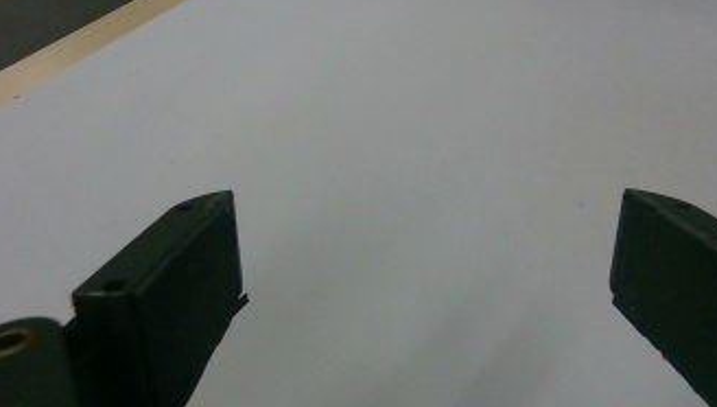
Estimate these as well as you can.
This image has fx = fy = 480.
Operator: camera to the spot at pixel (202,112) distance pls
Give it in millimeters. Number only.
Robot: 306
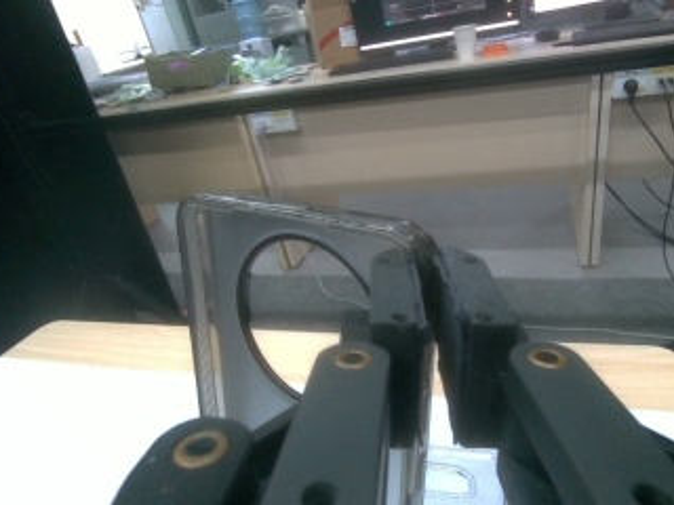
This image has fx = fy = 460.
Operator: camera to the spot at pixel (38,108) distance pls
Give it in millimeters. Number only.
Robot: 1342
